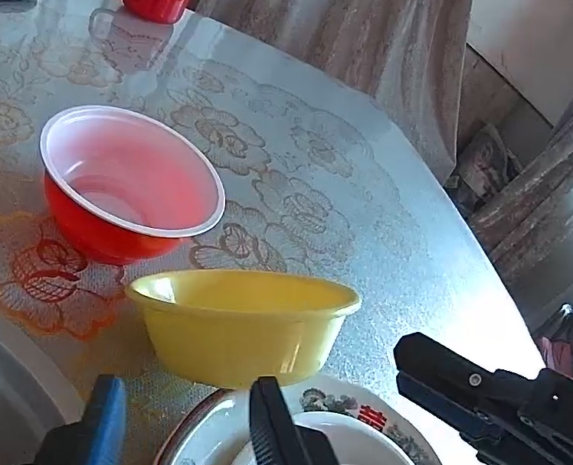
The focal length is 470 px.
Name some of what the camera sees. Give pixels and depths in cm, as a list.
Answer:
- yellow bowl (242, 335): 18.6 cm

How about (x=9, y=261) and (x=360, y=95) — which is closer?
(x=9, y=261)

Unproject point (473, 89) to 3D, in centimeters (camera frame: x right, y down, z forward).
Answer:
(114.8, -84.4, 257.2)

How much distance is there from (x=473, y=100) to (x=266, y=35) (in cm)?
148.0

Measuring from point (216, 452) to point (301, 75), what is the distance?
0.707m

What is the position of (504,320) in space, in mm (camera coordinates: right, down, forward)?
(304, 113, 590)

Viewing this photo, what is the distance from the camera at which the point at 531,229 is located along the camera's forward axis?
2311 millimetres

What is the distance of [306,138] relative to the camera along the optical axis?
583 millimetres

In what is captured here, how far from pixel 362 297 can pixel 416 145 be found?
1.794m

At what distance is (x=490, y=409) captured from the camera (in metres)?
0.159

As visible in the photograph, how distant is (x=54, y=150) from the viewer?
0.241 metres

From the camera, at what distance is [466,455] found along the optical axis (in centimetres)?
34.8

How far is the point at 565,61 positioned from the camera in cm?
239.4

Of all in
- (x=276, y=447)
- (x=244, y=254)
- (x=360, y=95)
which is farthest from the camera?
(x=360, y=95)

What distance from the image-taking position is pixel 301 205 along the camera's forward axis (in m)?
0.454

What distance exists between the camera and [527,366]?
0.546m

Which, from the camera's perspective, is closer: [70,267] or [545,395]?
[545,395]

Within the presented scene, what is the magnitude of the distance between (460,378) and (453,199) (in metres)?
2.702
